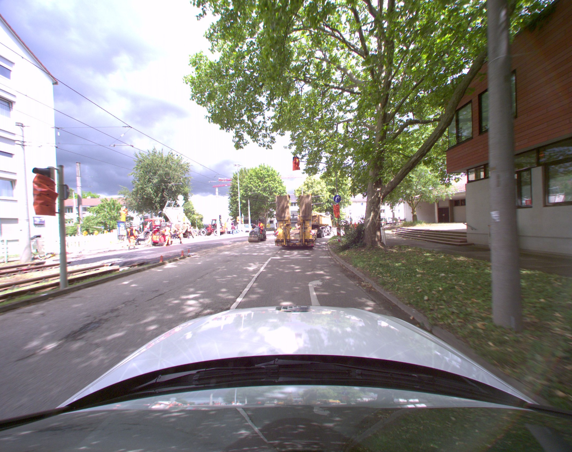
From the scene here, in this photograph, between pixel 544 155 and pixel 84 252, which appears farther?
pixel 84 252

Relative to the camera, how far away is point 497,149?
2.66 metres

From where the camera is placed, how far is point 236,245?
1689 cm

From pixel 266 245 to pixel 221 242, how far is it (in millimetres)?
5618

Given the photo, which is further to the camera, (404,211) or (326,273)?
(404,211)

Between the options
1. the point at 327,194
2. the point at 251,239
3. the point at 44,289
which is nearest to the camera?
the point at 44,289

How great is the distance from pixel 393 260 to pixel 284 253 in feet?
19.9

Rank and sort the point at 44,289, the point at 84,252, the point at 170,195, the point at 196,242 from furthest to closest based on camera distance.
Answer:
the point at 170,195
the point at 196,242
the point at 84,252
the point at 44,289

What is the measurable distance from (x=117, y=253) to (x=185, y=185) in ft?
144

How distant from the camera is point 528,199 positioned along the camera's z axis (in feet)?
28.2

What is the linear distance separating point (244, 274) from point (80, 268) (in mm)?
8020

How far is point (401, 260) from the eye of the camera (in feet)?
23.7

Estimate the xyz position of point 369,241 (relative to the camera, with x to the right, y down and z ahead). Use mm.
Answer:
(3768, 791, 10073)

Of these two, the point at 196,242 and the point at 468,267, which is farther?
the point at 196,242

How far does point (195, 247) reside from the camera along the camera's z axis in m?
16.2

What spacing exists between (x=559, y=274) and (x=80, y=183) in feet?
111

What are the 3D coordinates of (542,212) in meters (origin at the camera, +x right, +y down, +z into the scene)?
(9.54, -0.46, 8.07)

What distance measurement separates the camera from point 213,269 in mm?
7905

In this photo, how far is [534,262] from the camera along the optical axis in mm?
6459

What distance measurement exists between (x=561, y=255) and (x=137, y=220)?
66769 millimetres

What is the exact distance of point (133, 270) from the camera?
7.31 meters

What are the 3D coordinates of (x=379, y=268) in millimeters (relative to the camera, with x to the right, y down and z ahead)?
(2579, 1251, 6195)

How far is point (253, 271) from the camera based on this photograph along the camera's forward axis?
7.36 m
